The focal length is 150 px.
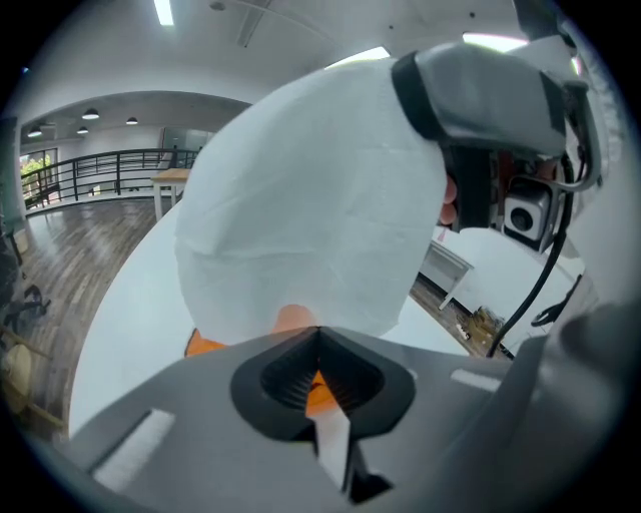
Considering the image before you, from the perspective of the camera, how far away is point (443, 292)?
76.85 inches

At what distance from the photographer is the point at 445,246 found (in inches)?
61.83

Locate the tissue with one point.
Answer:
[309,209]

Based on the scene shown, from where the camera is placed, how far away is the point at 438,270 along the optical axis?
2.000 metres

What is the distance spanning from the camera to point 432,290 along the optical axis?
198.1 centimetres

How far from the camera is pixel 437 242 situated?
1.651m

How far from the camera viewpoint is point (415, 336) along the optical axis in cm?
21.5

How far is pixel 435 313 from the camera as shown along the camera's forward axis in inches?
58.90

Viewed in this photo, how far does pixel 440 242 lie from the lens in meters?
1.639
